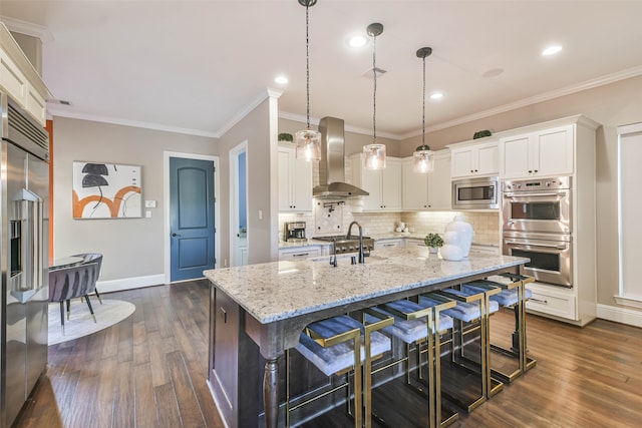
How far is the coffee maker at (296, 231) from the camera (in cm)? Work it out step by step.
Edge pixels: (283, 231), (305, 231)
True span ≈ 34.0 cm
Span in the image = 305 − 283 = 22 px
Focal length ≈ 290 px
Depth = focal length × true span ÷ span in the image = 290 × 34.0 ÷ 22 = 448.2 cm
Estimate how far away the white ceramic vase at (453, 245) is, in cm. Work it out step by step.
Edge pixels: (451, 230), (451, 261)
True span ≈ 25.4 cm
Span in the image = 261 − 230 = 31 px
Depth = focal length × true span ÷ span in the image = 290 × 25.4 ÷ 31 = 237.6 cm
